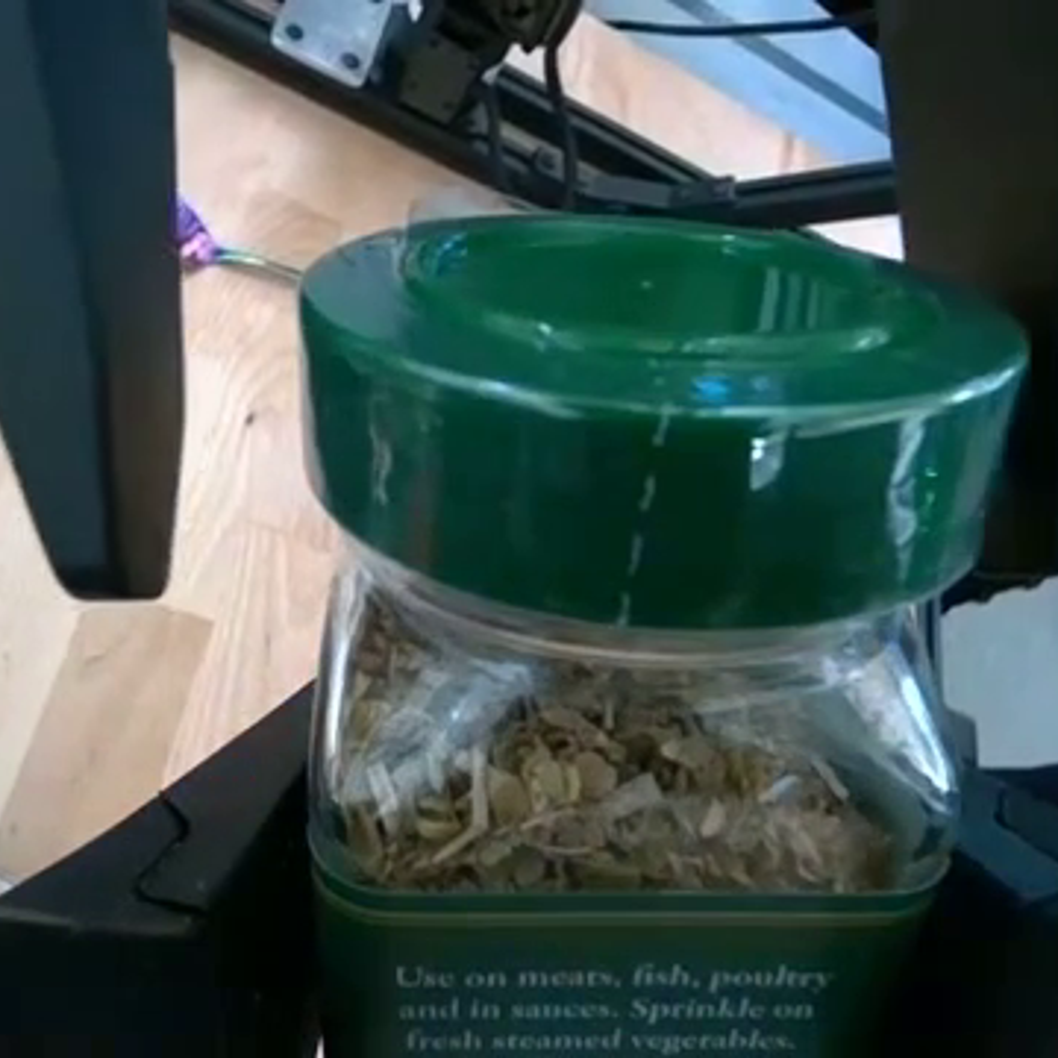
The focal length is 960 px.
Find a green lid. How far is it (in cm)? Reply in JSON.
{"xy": [656, 415], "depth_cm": 4.5}
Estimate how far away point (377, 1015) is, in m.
0.062
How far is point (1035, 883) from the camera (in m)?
0.060
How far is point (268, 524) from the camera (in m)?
0.400
